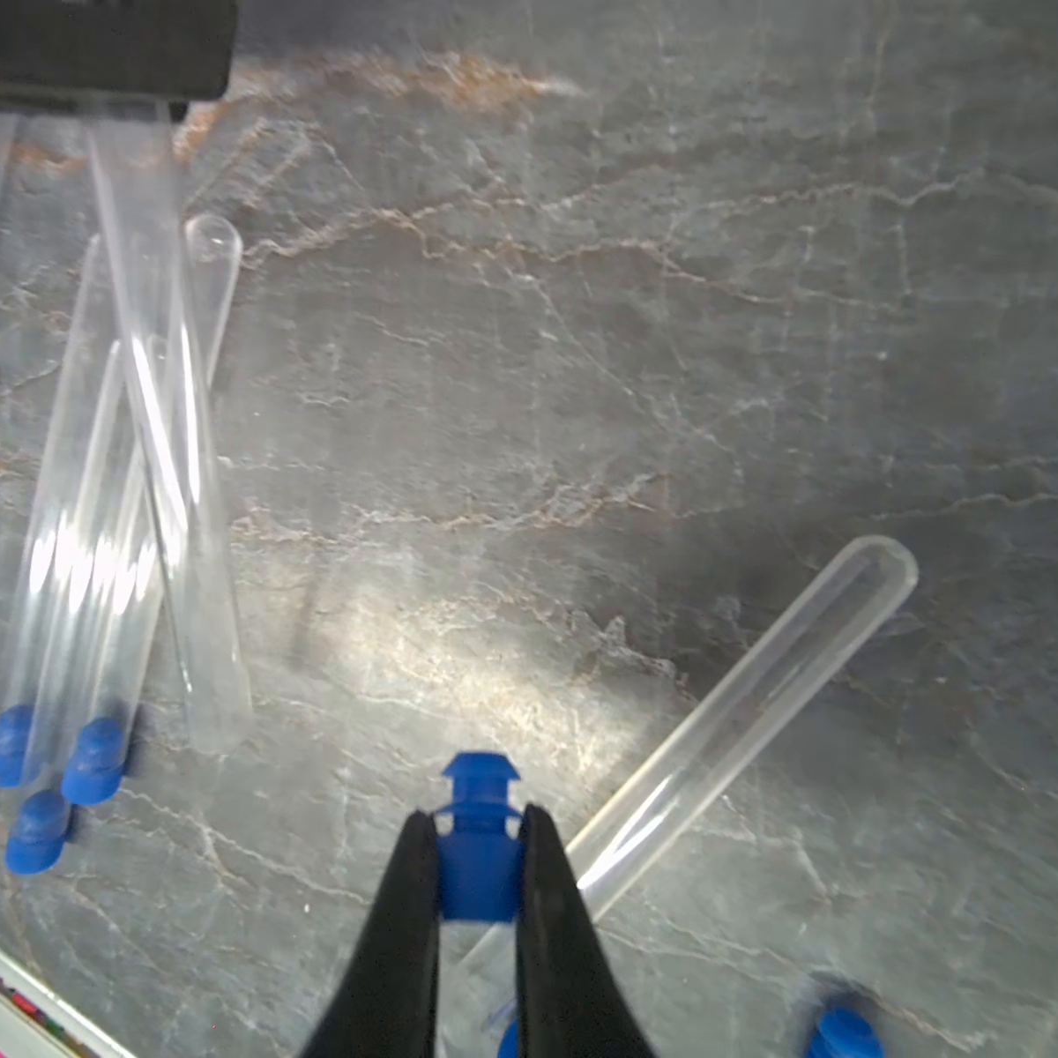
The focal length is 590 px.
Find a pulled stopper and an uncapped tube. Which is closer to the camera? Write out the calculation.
Pulled stopper: at (479, 870), depth ≈ 8.3 cm
Uncapped tube: at (761, 707), depth ≈ 13.2 cm
Compare the depths: 8.3 < 13.2
Closer to the camera: pulled stopper
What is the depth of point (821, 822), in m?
0.132
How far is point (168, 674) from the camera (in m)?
0.178
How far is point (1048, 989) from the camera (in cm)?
12.4
